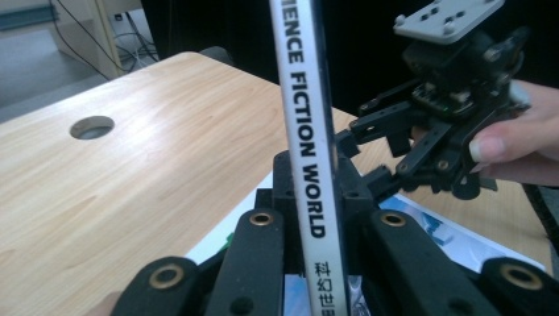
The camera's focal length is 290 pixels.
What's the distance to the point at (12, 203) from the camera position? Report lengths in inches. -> The distance from the camera to the point at (12, 203) is 10.7 in.
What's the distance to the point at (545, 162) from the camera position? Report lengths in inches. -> The distance from the camera to the point at (545, 162) is 7.8 in.
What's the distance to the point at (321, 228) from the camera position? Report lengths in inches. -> The distance from the camera to the point at (321, 228) is 2.4 in.
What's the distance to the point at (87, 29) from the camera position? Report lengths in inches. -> The distance from the camera to the point at (87, 29) is 53.1 in.
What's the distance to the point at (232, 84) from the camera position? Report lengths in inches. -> The distance from the camera to the point at (232, 84) is 18.5 in.
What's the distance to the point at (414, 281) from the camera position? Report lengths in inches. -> The distance from the camera to the point at (414, 281) is 2.1 in.
